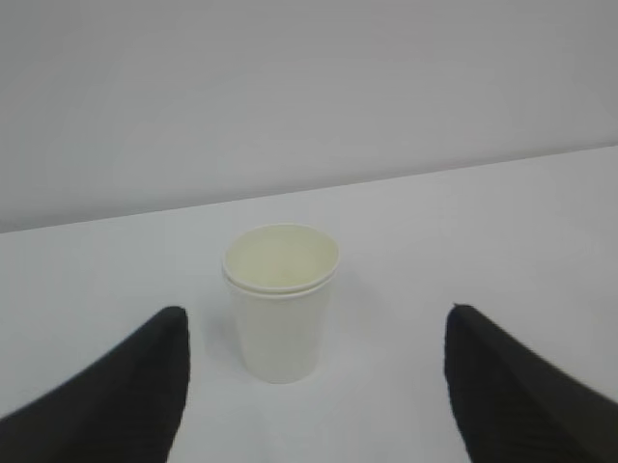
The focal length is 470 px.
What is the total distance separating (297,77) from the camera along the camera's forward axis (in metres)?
0.506

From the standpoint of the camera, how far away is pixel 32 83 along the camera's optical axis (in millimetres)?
434

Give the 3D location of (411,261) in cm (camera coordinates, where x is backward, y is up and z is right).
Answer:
(-43.2, -4.2, 9.4)

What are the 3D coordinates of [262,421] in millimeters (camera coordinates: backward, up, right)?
(-289, -124, -28)

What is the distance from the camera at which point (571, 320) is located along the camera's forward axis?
367mm

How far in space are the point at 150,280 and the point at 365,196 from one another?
0.254 meters

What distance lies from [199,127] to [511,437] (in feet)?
1.526

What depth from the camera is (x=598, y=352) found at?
0.339m

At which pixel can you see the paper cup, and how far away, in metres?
[281,309], 0.270 metres

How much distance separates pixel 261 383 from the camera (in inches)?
12.38

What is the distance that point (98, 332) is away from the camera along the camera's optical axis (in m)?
0.353

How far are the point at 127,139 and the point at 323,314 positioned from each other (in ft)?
1.002

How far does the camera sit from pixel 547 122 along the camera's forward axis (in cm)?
64.6

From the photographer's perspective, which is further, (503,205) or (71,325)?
(503,205)

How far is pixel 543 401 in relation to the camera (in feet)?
0.250

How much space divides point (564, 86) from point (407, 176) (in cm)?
23.1

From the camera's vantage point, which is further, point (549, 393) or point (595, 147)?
point (595, 147)

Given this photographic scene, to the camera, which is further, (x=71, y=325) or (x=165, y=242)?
(x=165, y=242)
